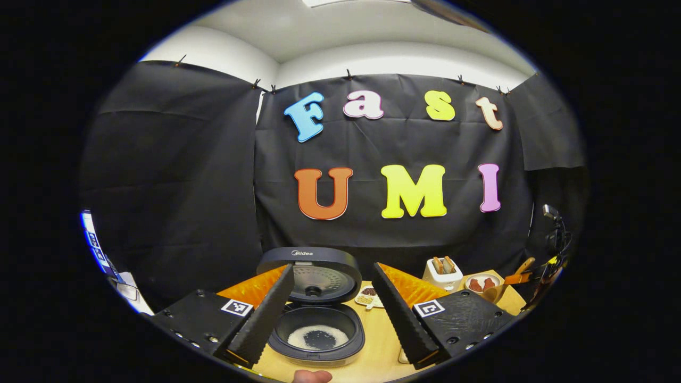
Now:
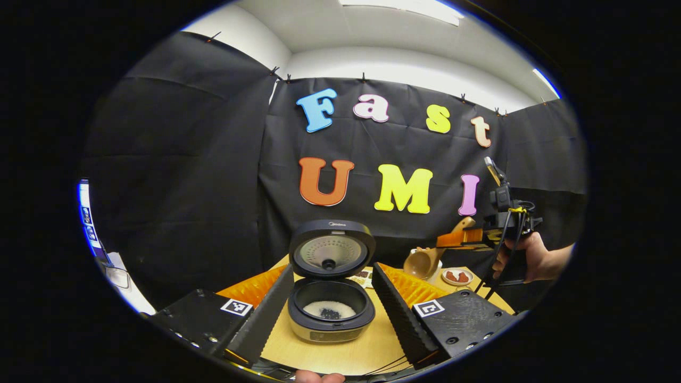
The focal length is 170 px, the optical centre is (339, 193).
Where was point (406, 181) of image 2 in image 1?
[415, 181]
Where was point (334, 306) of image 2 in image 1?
[330, 332]
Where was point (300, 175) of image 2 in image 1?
[297, 189]
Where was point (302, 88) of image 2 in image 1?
[289, 96]
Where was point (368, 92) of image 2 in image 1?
[357, 89]
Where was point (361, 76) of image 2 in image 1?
[346, 74]
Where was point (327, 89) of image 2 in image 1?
[312, 93]
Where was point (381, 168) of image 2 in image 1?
[384, 170]
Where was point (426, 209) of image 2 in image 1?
[443, 211]
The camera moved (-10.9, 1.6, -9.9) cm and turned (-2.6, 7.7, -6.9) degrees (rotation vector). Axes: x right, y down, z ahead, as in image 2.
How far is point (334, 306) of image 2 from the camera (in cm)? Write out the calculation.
In image 1: (330, 332)
Lens distortion: too large to triangulate
Depth by eye ≈ 43.8 cm
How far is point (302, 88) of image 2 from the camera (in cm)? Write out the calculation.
In image 1: (289, 96)
Lens distortion: too large to triangulate
Depth by eye ≈ 91.5 cm
